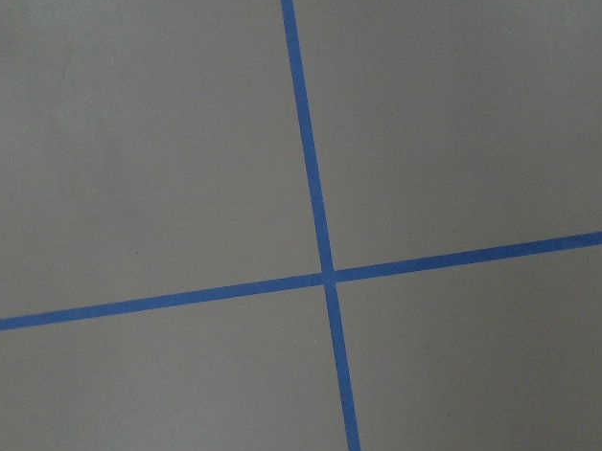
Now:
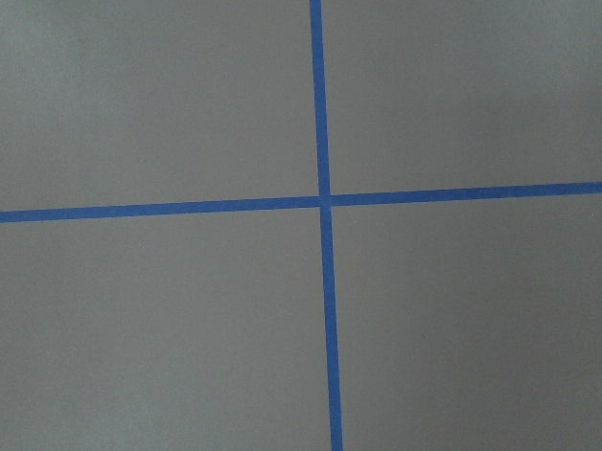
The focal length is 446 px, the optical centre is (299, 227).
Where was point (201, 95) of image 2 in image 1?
[188, 179]
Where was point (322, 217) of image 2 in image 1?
[328, 295]
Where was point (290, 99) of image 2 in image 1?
[281, 173]
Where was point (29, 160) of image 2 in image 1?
[22, 264]
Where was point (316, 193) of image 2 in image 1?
[319, 270]
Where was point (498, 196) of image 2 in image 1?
[514, 255]
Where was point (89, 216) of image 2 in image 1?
[89, 316]
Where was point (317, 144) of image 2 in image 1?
[314, 218]
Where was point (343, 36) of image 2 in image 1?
[330, 101]
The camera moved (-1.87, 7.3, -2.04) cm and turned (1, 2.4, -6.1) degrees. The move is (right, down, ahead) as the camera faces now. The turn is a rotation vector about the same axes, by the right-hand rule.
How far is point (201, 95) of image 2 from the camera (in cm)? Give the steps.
Same point in image 1: (188, 179)
Lens distortion: small
Corrected for the turn = (188, 179) rotated by (-1, -2.4, 6.1) degrees = (174, 174)
Parallax in y = 174 - 95 = 79 px
Pixels from centre = 174 - 227 = -53 px
Depth = (focal length * move down - pixels from centre * move ahead) / parallax = (446 * 7.3 - (-53) * (-2.04)) / 79 = (3255.8 - 108.12) / 79 = 3147.68 / 79 = 39.8 cm
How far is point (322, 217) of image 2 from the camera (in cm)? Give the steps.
Same point in image 1: (328, 295)
Lens distortion: small
Corrected for the turn = (328, 295) rotated by (-1, -2.4, 6.1) degrees = (302, 305)
Parallax in y = 305 - 217 = 88 px
Pixels from centre = 305 - 227 = 78 px
Depth = (focal length * move down - pixels from centre * move ahead) / parallax = (446 * 7.3 - 78 * (-2.04)) / 88 = (3255.8 - (-159.12)) / 88 = 3414.92 / 88 = 38.8 cm
